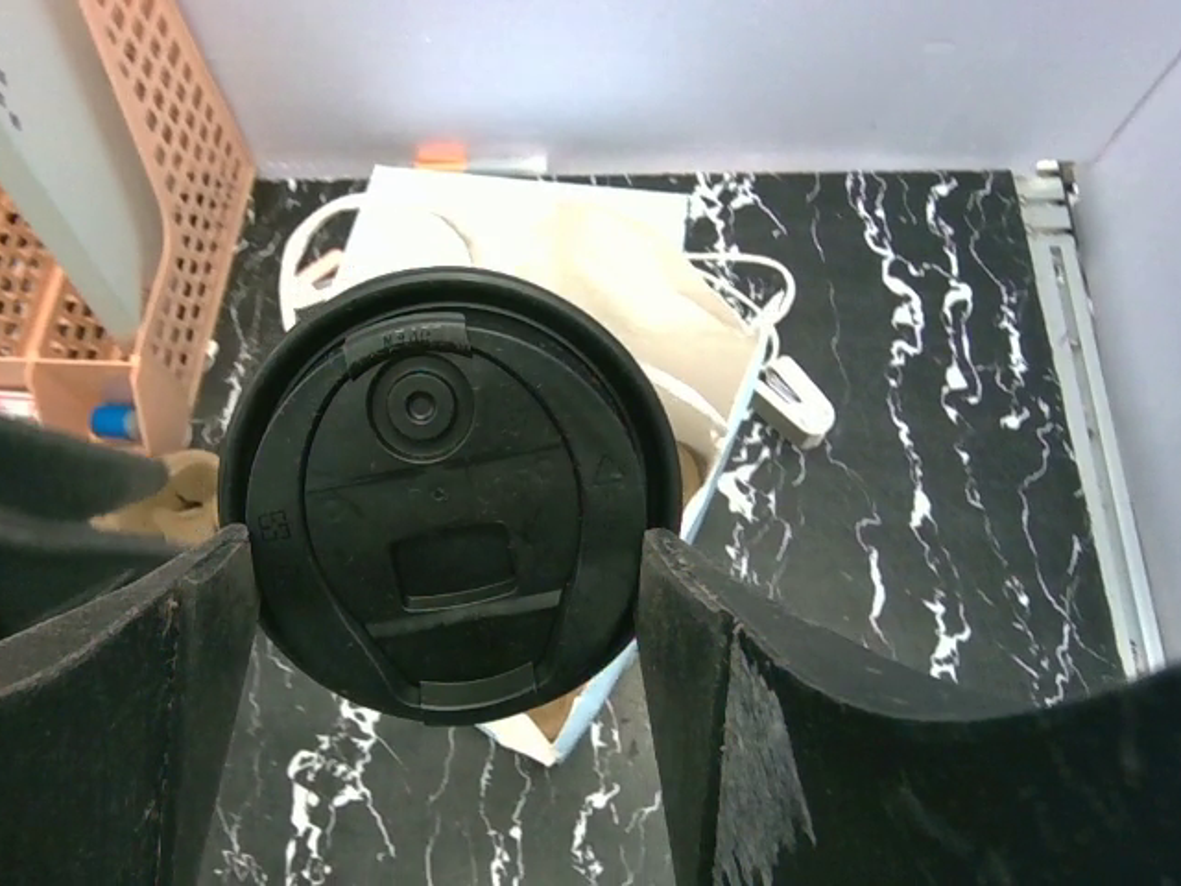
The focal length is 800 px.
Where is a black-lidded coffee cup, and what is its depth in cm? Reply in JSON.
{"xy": [451, 464], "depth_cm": 14.0}
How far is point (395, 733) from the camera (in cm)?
53.7
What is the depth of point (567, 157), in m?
0.70
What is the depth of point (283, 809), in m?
0.53
